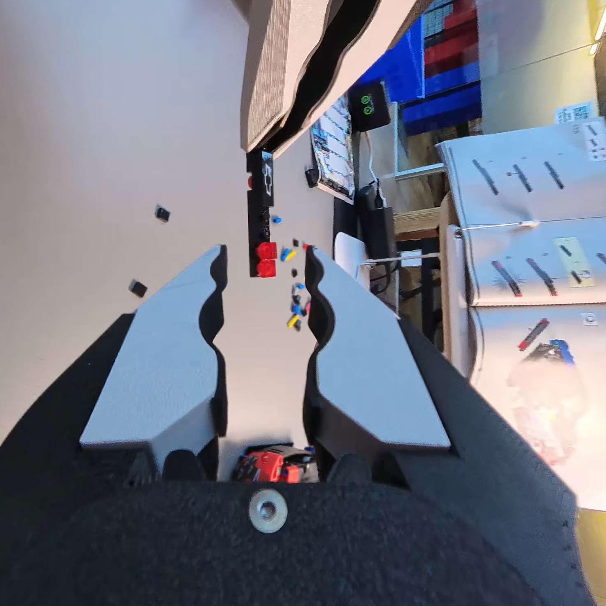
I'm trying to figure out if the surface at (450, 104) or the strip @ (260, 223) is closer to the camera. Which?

strip @ (260, 223)

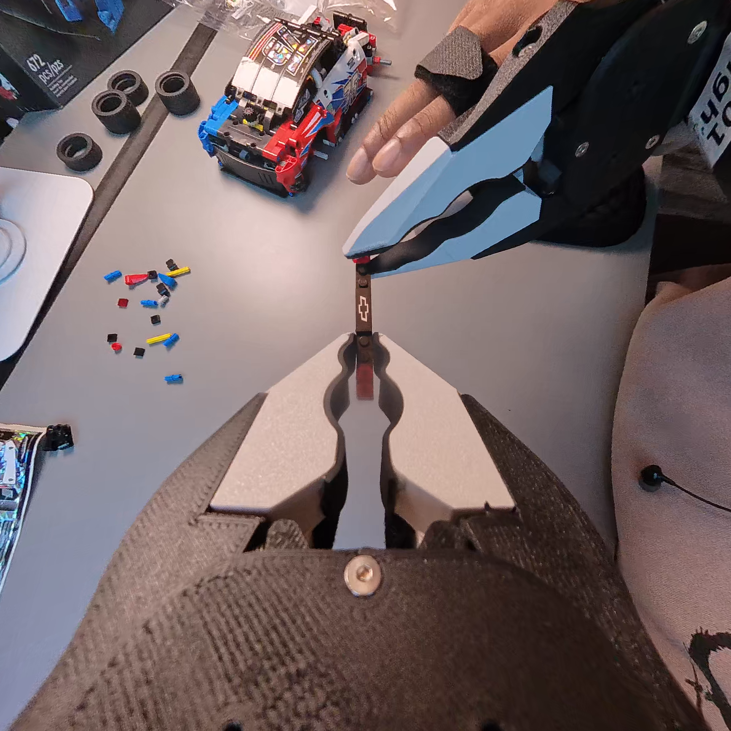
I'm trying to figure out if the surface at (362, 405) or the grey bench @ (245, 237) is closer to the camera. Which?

surface at (362, 405)

